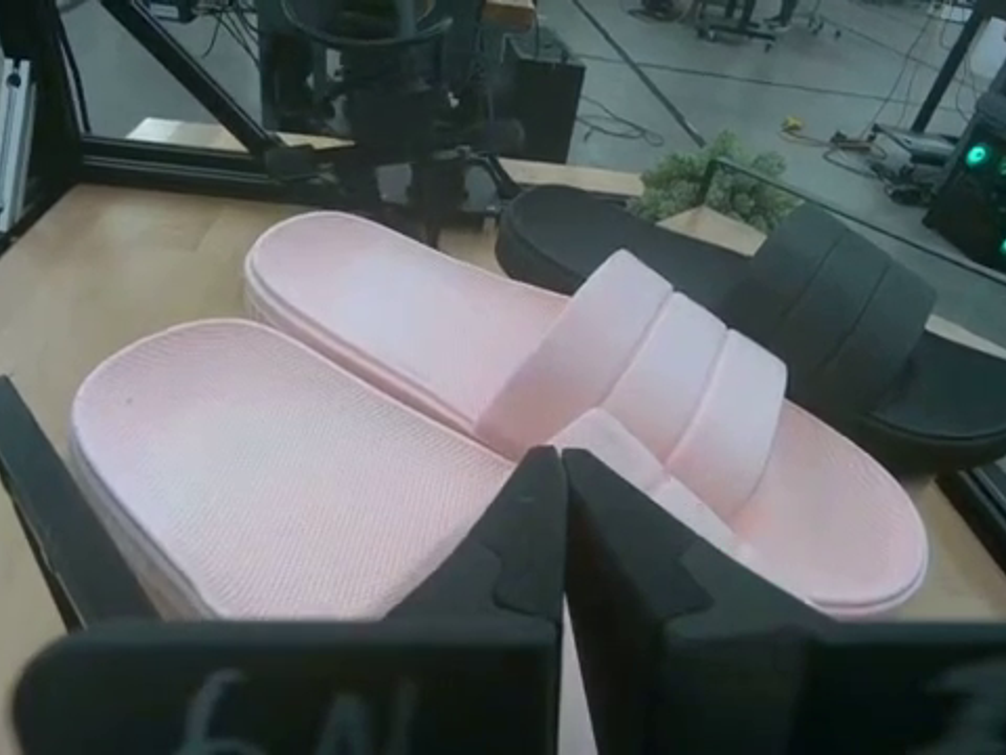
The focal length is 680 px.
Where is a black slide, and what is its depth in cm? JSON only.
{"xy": [937, 405], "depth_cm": 24.8}
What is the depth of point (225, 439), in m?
0.18
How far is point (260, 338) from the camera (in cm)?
20.9
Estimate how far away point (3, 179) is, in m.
0.58
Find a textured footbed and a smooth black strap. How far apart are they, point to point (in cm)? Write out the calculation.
Textured footbed: at (430, 326), depth ≈ 22.4 cm
Smooth black strap: at (830, 305), depth ≈ 25.9 cm
Gap in the image plane ≈ 14.9 cm
Depth gap = 25.9 − 22.4 = 3.5 cm
Distance = √(gap in the image plane² + depth gap²) = √(14.9² + 3.5²) = 15.3 cm
